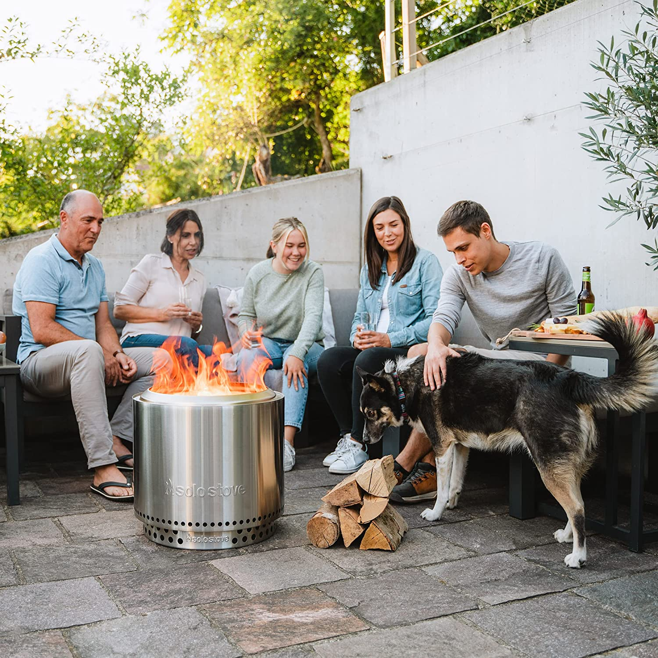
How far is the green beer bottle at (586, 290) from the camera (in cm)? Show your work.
Edges: (583, 267), (587, 313)
Real size ≈ 24.6 cm
Size in pixels = √((587 - 583)² + (313 - 267)²) = 46 px
Focal length ≈ 710 px
Distance = focal length × real size / size in pixels = 710 × 24.6 / 46 = 379.7 cm
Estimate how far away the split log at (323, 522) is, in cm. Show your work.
Edges: (324, 502), (324, 548)
Real size ≈ 19.1 cm
Size in pixels = 548 - 502 = 46 px
Distance = focal length × real size / size in pixels = 710 × 19.1 / 46 = 294.8 cm
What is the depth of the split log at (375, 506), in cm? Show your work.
Edges: (371, 494), (366, 523)
Real size ≈ 11.9 cm
Size in pixels = √((371 - 366)² + (523 - 494)²) = 29 px
Distance = focal length × real size / size in pixels = 710 × 11.9 / 29 = 291.3 cm
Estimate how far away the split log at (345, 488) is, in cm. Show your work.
Edges: (322, 500), (355, 474)
Real size ≈ 17.5 cm
Size in pixels = √((355 - 322)² + (500 - 474)²) = 42 px
Distance = focal length × real size / size in pixels = 710 × 17.5 / 42 = 295.8 cm
